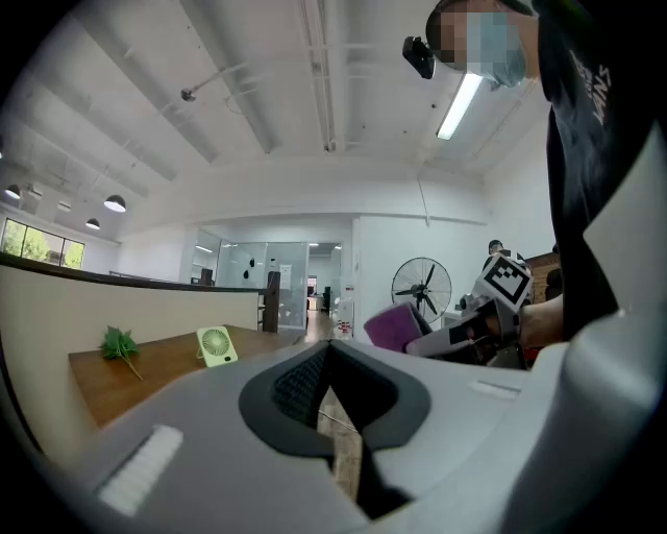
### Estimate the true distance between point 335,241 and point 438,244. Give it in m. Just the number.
2.59

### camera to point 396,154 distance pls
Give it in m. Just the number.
2.41

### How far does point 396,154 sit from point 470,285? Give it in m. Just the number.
2.58

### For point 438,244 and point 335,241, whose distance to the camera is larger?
point 335,241

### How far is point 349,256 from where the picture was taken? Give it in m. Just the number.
4.06

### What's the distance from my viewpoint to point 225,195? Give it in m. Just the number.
2.57

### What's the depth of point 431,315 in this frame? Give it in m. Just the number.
1.63

